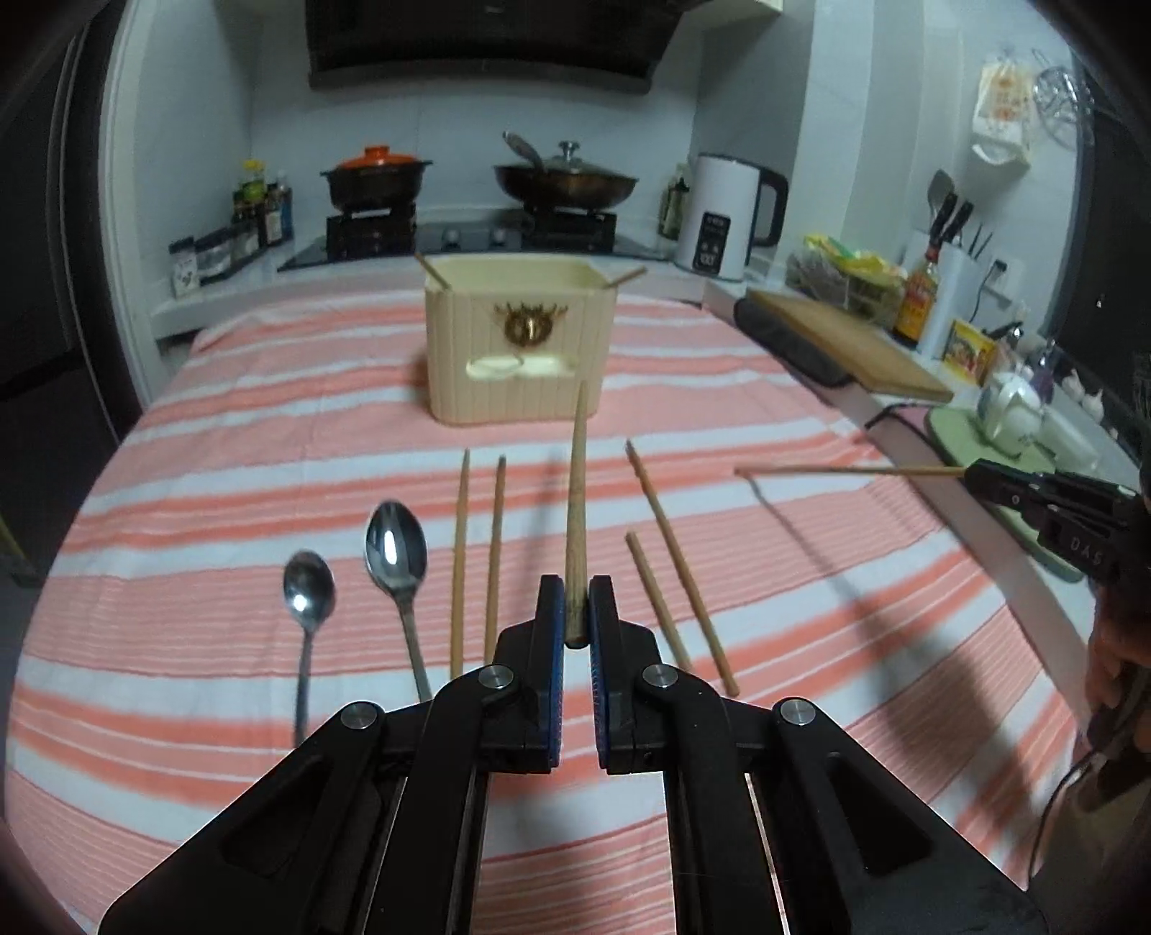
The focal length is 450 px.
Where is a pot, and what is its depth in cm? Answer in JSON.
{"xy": [381, 180], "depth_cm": 66.7}
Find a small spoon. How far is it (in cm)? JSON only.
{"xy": [393, 537], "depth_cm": 25.0}
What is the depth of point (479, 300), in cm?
31.3
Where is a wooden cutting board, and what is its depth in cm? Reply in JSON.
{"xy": [853, 342], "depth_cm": 50.7}
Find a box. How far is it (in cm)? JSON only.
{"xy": [517, 329], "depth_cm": 33.4}
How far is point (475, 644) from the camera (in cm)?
22.6
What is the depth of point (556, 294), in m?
0.32
